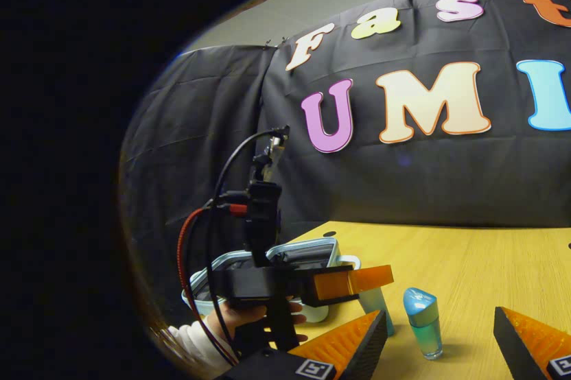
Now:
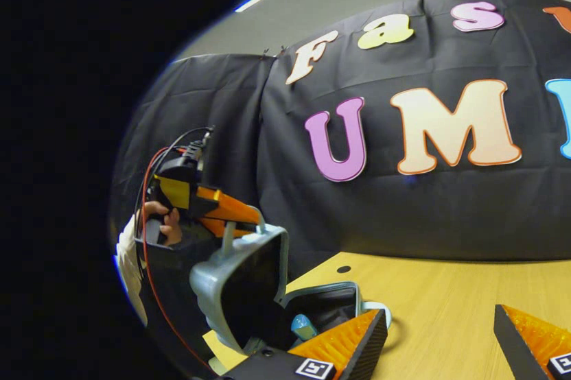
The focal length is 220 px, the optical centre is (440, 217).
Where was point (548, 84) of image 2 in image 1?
[519, 64]
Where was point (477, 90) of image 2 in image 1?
[452, 70]
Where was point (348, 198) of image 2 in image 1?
[337, 168]
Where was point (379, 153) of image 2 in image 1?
[365, 126]
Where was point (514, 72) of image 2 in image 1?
[488, 55]
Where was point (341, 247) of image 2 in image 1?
[330, 216]
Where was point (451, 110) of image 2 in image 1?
[429, 87]
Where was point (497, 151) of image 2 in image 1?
[468, 122]
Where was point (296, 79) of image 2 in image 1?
[295, 66]
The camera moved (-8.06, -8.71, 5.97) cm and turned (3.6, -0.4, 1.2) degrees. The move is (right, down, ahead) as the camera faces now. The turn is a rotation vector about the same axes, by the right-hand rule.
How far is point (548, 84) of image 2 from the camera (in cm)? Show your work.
In image 1: (519, 64)
Lens distortion: too large to triangulate
Estimated depth ≈ 51.9 cm
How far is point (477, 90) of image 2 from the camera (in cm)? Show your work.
In image 1: (452, 70)
Lens distortion: too large to triangulate
Estimated depth ≈ 58.4 cm
